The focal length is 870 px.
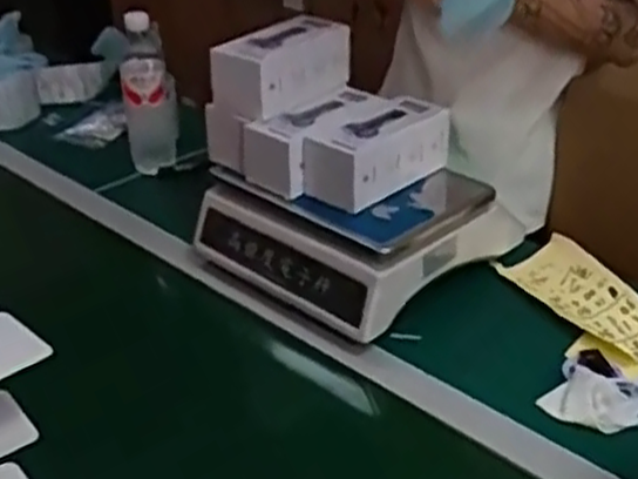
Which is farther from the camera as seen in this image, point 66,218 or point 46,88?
point 46,88

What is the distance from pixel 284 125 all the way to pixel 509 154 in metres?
0.309

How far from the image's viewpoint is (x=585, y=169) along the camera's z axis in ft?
3.656

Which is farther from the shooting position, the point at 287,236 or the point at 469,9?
the point at 287,236

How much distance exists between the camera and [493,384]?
38.19 inches

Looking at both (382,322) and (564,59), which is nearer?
(382,322)

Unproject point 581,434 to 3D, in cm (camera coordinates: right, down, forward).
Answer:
(23.9, 17.8, 79.0)

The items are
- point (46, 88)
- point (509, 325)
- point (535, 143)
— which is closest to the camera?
point (509, 325)

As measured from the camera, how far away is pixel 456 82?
997 mm

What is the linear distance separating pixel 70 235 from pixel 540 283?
0.634m

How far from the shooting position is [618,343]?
89.0 cm

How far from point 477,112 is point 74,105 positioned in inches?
28.24

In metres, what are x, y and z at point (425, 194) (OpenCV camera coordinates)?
(0.118, -0.050, 0.969)

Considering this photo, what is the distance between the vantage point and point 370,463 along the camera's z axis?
3.141 feet

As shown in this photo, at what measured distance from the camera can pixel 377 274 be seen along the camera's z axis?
2.824 ft

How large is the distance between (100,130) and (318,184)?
0.564 metres

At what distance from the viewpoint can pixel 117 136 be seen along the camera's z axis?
4.635 ft

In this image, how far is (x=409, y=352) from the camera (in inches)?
36.85

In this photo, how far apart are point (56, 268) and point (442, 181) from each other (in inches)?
23.57

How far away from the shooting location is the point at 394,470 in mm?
958

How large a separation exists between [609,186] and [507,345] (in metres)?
0.301

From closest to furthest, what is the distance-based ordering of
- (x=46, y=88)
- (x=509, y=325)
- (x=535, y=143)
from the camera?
(x=509, y=325) < (x=535, y=143) < (x=46, y=88)

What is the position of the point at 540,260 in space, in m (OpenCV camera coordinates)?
(0.258, 0.024, 1.010)
